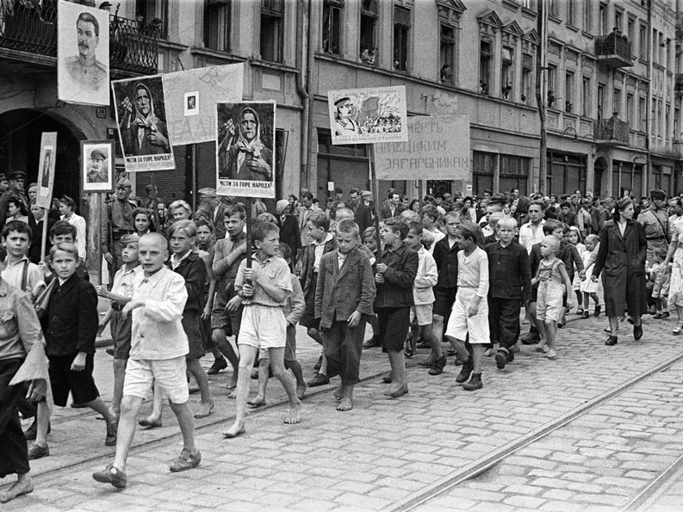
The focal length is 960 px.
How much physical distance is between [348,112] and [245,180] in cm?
396

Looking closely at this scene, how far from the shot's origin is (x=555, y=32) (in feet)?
128

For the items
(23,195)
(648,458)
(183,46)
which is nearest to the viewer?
(648,458)

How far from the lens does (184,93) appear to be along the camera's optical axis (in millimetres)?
12422

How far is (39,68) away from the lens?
1756 centimetres

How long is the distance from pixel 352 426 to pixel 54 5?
41.4 ft

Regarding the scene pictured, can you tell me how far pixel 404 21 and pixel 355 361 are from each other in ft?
71.5

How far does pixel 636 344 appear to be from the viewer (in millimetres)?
12688

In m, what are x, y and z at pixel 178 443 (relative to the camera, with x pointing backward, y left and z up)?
(-7.07, 1.20, -1.38)

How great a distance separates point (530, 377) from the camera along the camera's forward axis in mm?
10095

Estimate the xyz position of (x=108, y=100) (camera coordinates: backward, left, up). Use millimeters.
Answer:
(-16842, 4103, 2741)

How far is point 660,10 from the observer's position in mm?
50832

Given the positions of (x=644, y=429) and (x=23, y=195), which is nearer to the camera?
(x=644, y=429)

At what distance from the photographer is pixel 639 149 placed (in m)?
48.2

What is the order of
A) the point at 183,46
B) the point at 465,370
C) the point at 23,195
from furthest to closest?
the point at 183,46 > the point at 23,195 > the point at 465,370

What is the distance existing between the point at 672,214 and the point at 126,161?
11575 millimetres

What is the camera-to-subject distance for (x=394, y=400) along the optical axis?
8.79 m

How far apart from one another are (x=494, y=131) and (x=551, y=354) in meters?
23.4

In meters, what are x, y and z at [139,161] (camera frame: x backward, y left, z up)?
(-11.07, 2.33, 1.09)

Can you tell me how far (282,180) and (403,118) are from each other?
11576 millimetres

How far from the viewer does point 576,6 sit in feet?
133

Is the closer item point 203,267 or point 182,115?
point 203,267

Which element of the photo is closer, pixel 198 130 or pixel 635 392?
pixel 635 392
